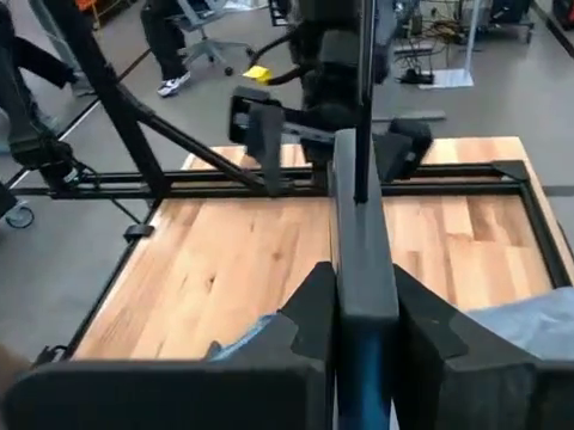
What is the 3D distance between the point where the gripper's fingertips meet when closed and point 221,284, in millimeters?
594

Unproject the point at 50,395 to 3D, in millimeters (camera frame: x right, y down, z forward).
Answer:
(-21, 16, 36)

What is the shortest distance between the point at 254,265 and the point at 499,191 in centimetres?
48.1

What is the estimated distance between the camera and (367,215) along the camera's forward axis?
10.1 cm

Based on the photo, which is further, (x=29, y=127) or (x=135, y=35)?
(x=135, y=35)

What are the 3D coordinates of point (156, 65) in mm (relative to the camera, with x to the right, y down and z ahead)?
(-1227, -1419, 3765)

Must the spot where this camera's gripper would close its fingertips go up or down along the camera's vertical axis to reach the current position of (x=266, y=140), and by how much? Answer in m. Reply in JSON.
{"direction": "up", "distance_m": 0.082}

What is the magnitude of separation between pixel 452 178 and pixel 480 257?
0.194 meters

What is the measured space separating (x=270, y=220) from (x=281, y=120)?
451 mm

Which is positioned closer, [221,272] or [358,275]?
[358,275]

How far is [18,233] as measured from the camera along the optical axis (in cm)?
226.4

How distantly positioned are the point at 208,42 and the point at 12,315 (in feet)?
9.084

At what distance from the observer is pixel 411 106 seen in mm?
2603

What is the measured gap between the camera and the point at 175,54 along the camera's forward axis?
3.287 meters

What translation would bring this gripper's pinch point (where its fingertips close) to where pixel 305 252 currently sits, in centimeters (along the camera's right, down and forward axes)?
(1.4, 4.9, 58.7)

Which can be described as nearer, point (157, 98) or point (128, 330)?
point (128, 330)

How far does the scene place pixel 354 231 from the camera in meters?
0.098

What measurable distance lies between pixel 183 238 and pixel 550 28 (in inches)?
152.13

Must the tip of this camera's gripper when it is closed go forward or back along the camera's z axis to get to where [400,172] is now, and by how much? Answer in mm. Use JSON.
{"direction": "forward", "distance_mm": 262}

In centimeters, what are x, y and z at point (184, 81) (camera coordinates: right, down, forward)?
(-86.9, -114.6, 340.7)

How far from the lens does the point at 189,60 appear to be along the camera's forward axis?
3604 millimetres

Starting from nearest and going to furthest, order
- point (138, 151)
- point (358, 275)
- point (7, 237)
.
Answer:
point (358, 275) → point (138, 151) → point (7, 237)

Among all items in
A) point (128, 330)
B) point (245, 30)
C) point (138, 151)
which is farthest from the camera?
point (245, 30)

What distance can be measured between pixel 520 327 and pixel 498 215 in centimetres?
23.8

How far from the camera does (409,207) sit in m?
0.727

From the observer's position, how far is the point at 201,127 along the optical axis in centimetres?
282.0

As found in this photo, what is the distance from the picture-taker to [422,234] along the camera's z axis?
67.2 cm
